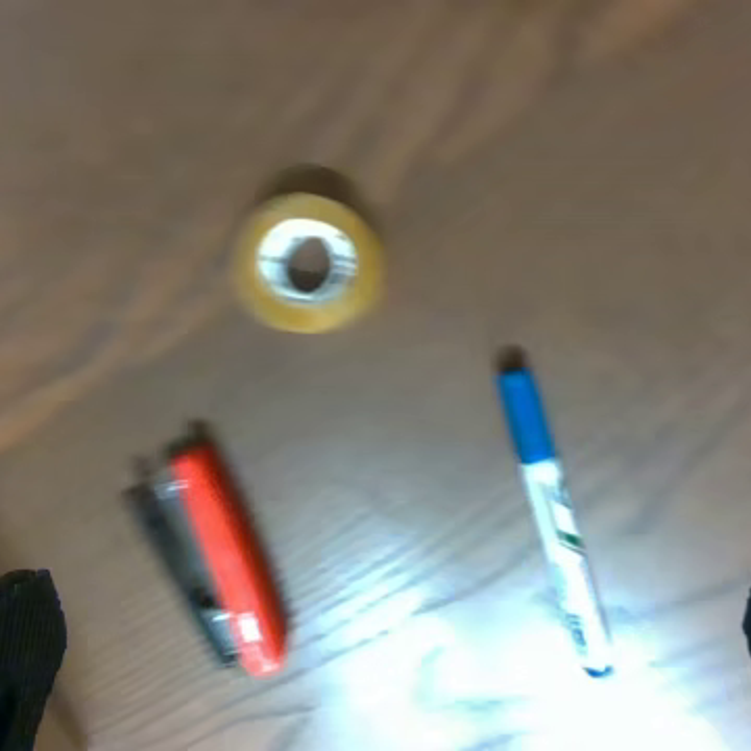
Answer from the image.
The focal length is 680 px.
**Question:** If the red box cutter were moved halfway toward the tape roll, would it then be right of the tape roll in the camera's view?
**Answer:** no

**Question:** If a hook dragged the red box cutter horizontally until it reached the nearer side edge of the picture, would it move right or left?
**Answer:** left

